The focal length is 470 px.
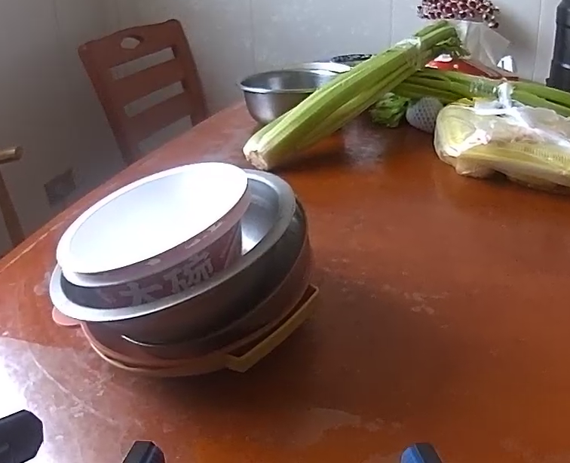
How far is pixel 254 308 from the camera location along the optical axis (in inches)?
8.82

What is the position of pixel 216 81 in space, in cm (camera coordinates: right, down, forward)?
(-20.7, -47.2, 139.2)

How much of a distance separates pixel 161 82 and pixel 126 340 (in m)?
1.166

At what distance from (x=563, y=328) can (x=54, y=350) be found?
34.7cm

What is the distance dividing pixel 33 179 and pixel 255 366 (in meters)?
1.162

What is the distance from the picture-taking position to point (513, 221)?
0.405 meters

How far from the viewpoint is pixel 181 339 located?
217 mm

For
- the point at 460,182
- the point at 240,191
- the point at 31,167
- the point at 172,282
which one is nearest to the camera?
the point at 172,282

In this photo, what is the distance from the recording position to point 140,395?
241 millimetres

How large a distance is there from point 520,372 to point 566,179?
0.296 m

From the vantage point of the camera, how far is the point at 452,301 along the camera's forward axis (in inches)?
11.93

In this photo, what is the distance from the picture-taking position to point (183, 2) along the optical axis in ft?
4.219

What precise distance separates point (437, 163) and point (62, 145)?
3.676 ft

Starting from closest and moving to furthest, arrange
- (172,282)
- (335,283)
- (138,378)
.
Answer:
1. (172,282)
2. (138,378)
3. (335,283)

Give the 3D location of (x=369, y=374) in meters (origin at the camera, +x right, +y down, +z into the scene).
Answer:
(0.047, 0.079, 0.249)

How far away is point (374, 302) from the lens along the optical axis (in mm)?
306

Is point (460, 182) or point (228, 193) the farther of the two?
point (460, 182)

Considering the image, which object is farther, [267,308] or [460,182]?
[460,182]

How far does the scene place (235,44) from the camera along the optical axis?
1314 mm

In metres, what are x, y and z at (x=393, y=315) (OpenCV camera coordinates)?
(0.070, 0.053, 0.293)

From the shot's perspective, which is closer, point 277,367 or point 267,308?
point 267,308

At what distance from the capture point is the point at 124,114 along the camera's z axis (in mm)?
1117

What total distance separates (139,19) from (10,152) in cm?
71.9
